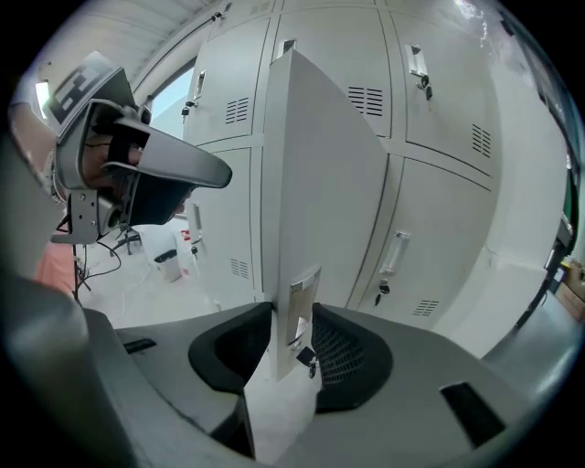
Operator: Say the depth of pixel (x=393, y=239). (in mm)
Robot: 253 millimeters.
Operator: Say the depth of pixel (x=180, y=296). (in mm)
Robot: 802 millimeters.
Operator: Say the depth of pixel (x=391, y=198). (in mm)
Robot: 231 millimeters.
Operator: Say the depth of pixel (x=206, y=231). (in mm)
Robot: 423 millimeters.
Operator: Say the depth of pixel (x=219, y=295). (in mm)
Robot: 543 millimeters.
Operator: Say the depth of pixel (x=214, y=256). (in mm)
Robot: 452 millimeters.
